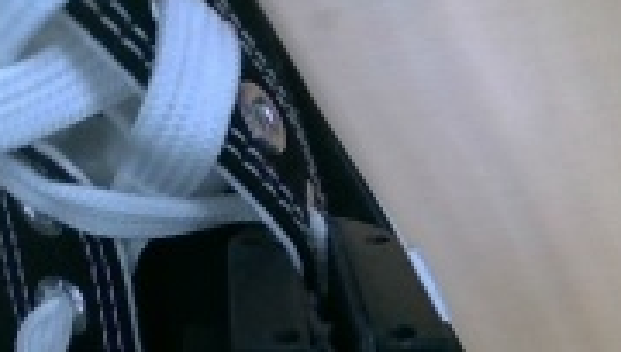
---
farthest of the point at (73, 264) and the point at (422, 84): the point at (422, 84)
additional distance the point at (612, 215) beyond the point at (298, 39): 4 cm
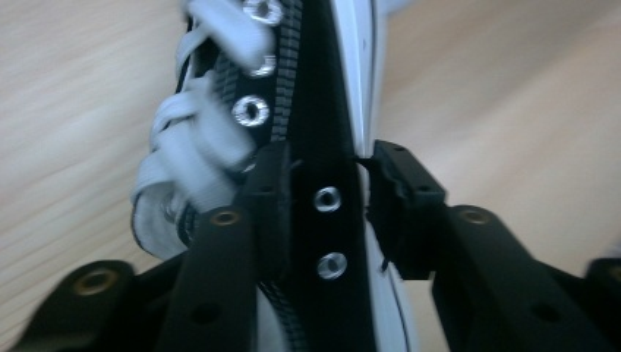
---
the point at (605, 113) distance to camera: 22 cm
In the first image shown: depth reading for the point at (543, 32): 21 cm
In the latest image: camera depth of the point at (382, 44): 19 cm
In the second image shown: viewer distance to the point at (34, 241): 15 cm
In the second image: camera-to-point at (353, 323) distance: 10 cm
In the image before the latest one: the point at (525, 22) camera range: 21 cm
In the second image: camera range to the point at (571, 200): 21 cm
